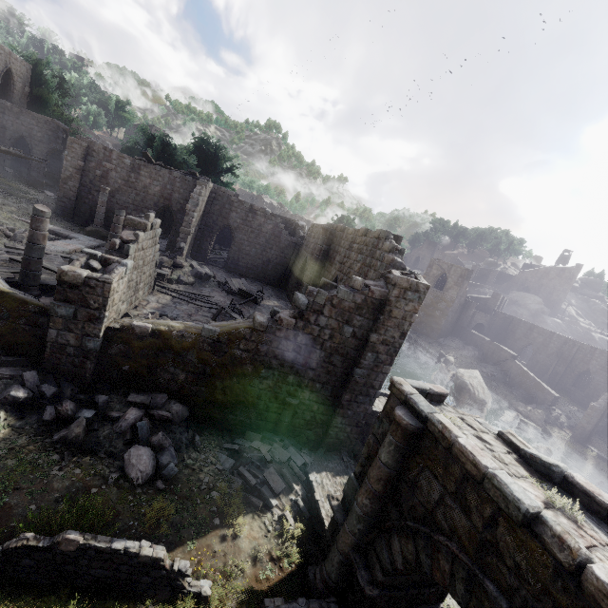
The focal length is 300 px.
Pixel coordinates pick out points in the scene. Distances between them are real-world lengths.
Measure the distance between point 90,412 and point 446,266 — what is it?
46510 mm

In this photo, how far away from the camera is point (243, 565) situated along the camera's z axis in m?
7.34

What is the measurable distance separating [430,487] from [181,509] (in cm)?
620

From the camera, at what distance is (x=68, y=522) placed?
6.25 m

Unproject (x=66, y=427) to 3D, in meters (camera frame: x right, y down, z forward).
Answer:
(-6.33, 3.31, 8.12)

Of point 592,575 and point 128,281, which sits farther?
point 128,281

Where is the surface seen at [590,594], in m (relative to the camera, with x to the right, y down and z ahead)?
(3.25, 3.30, 3.45)

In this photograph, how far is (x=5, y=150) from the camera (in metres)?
21.0

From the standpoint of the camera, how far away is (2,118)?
2792 cm

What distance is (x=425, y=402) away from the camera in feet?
21.5

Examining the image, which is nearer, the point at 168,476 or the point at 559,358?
the point at 168,476

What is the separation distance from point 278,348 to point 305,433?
12.6 ft

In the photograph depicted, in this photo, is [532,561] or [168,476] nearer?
[532,561]

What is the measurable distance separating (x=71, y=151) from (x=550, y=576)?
3292 centimetres

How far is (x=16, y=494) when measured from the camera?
6.45 m

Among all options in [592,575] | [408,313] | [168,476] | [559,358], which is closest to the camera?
[592,575]

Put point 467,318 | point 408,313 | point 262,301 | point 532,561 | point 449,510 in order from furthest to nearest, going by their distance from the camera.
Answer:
1. point 467,318
2. point 262,301
3. point 408,313
4. point 449,510
5. point 532,561

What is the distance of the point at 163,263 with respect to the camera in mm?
19828

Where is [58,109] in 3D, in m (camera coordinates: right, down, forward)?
(-29.03, -22.97, 35.94)

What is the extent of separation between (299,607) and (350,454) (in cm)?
652

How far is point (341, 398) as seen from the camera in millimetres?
11578

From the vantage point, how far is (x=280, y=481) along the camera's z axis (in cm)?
959

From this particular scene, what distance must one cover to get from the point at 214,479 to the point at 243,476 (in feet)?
2.92
